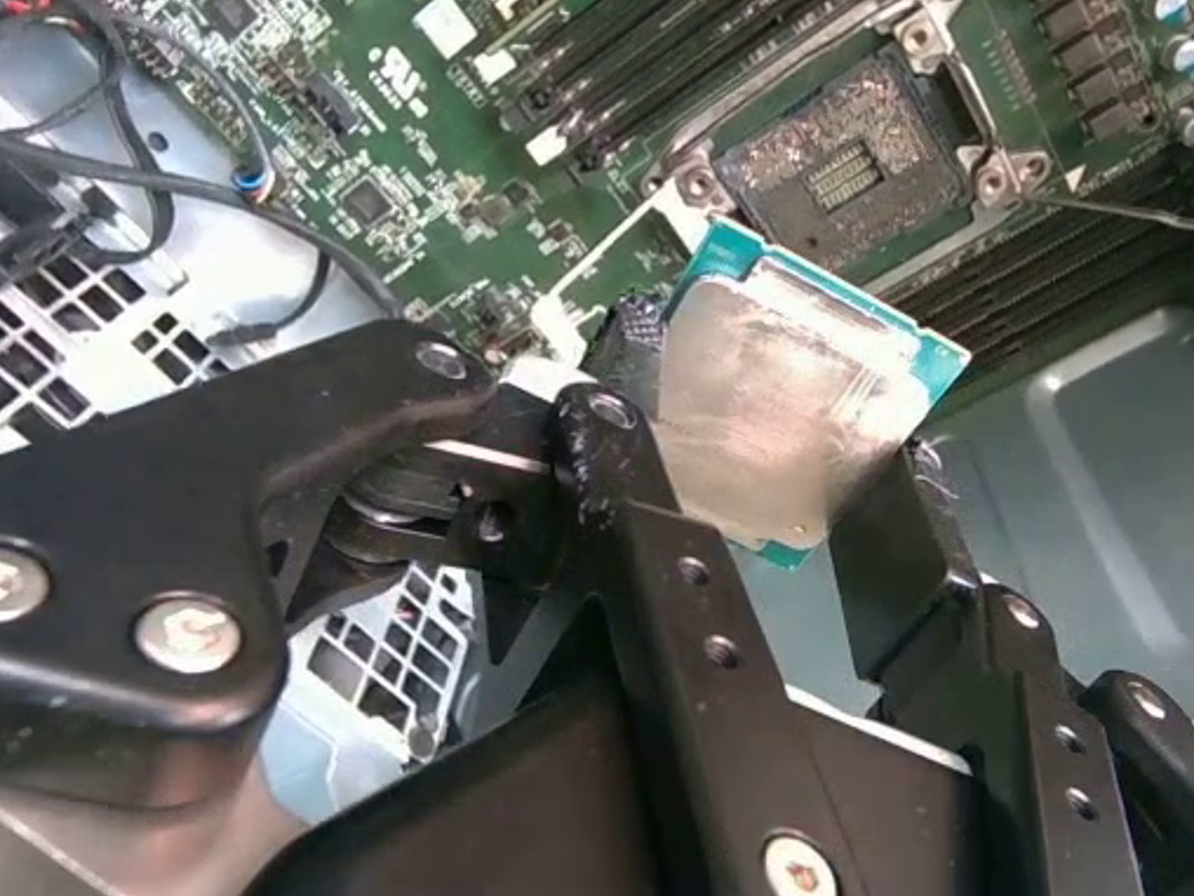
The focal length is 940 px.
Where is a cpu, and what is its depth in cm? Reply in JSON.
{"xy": [772, 422], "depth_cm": 14.6}
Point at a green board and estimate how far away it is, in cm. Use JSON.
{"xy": [428, 97], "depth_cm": 25.9}
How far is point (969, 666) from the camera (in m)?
0.109
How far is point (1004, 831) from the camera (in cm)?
8.2
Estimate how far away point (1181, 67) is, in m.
0.243
